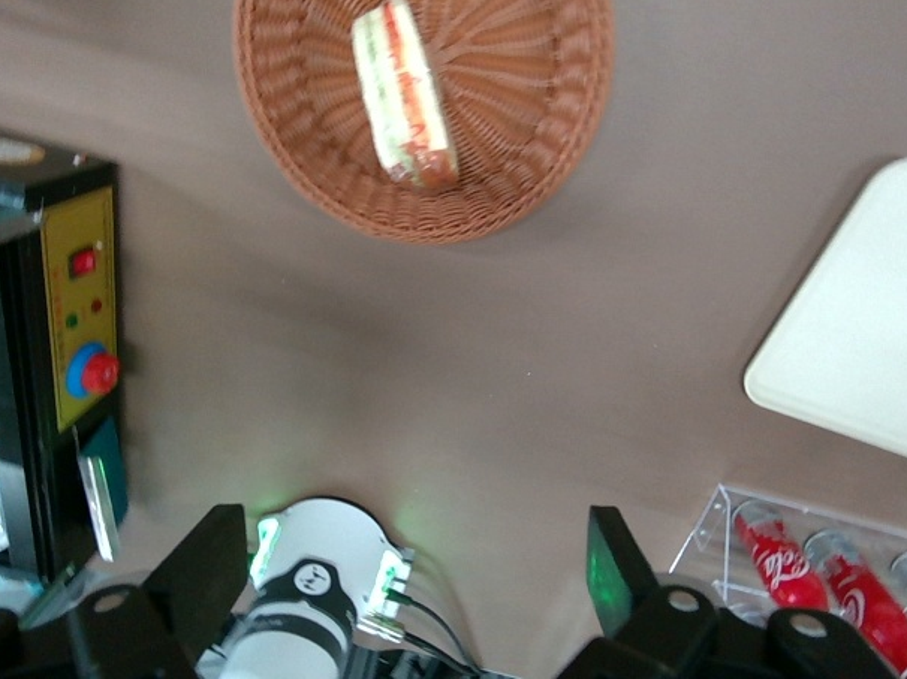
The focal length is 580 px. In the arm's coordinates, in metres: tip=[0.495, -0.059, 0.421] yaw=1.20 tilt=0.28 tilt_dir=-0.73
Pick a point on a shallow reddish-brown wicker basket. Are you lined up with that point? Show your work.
Shallow reddish-brown wicker basket: at (538, 94)
Where the gripper would land: (490, 208)
Error right in the image ≈ 0.038 m
Error up in the image ≈ 0.092 m
Image right, in the arm's axes = (cos(yaw), sin(yaw)) = (cos(1.20), sin(1.20)) = (0.362, 0.932)
Image up, in the arm's axes = (-sin(yaw), cos(yaw)) = (-0.932, 0.362)
Move = error right * image right + error up * image up = 0.038 * (0.362, 0.932) + 0.092 * (-0.932, 0.362) = (-0.072, 0.069) m
Goal = tip + move = (0.495, -0.059) + (-0.072, 0.069) = (0.423, 0.010) m
Distance to move = sqrt((-0.072)^2 + 0.069^2) = 0.100 m
Lined up (within 0.02 m)? 0.100 >= 0.02, so no
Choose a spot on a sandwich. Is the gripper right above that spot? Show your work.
Sandwich: at (404, 94)
Where the gripper would land: (490, 208)
Error right in the image ≈ -0.061 m
Error up in the image ≈ 0.096 m
Image right, in the arm's axes = (cos(yaw), sin(yaw)) = (cos(1.20), sin(1.20)) = (0.362, 0.932)
Image up, in the arm's axes = (-sin(yaw), cos(yaw)) = (-0.932, 0.362)
Move = error right * image right + error up * image up = -0.061 * (0.362, 0.932) + 0.096 * (-0.932, 0.362) = (-0.112, -0.022) m
Goal = tip + move = (0.495, -0.059) + (-0.112, -0.022) = (0.383, -0.081) m
Distance to move = sqrt((-0.112)^2 + (-0.022)^2) = 0.114 m
Lined up (within 0.02 m)? 0.114 >= 0.02, so no
